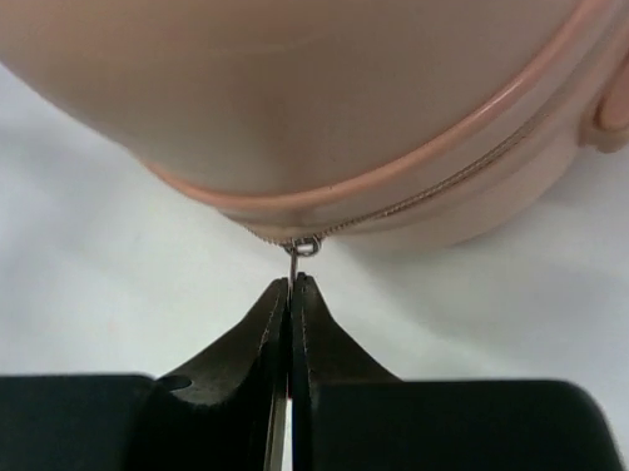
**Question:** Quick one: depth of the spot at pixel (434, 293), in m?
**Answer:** about 0.24 m

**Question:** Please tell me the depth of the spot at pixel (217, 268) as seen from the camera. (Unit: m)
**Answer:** about 0.30 m

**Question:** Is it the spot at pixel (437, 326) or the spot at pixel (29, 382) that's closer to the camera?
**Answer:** the spot at pixel (29, 382)

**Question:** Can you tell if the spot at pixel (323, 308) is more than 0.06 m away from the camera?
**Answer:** yes

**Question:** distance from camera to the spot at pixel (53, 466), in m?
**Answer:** about 0.03 m

